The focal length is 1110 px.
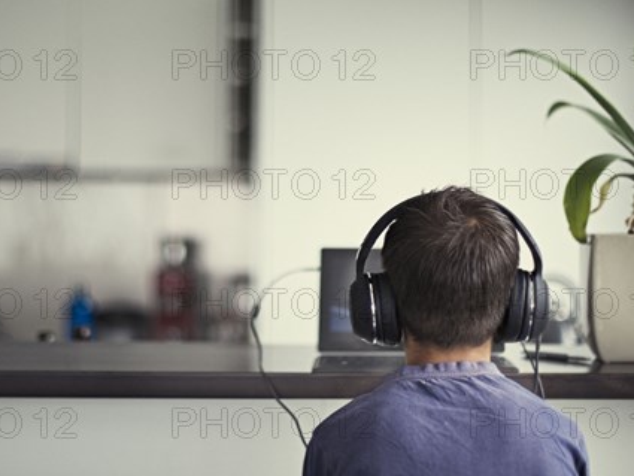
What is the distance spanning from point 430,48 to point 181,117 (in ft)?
3.26

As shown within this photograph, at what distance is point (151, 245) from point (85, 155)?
52cm

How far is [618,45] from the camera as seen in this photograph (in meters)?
3.85

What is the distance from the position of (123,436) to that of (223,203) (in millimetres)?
2720

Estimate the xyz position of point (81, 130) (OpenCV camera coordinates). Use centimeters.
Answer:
(-89, -40, 417)

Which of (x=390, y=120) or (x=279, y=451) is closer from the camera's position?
(x=279, y=451)

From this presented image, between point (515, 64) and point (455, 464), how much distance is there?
2851 mm

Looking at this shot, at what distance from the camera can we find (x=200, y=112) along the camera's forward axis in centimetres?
421

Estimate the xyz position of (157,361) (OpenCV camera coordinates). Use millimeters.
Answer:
(-276, 214, 1918)

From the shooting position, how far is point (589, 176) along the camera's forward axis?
1885mm

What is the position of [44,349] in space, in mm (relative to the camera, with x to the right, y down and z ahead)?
(-526, 215, 2138)

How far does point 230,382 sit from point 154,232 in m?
2.88

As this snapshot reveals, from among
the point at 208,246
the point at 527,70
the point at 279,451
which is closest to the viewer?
the point at 279,451

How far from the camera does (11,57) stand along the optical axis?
4.18m

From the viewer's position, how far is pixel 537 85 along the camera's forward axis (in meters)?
3.82

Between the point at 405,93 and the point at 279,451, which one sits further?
the point at 405,93

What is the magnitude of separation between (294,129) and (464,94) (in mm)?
599

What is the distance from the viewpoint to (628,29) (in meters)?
3.85

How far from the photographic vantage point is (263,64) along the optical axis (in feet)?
12.6

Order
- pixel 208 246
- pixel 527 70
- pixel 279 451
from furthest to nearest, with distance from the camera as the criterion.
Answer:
pixel 208 246, pixel 527 70, pixel 279 451

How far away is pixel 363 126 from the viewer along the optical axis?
3.83 meters

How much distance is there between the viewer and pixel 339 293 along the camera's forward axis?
2040 millimetres
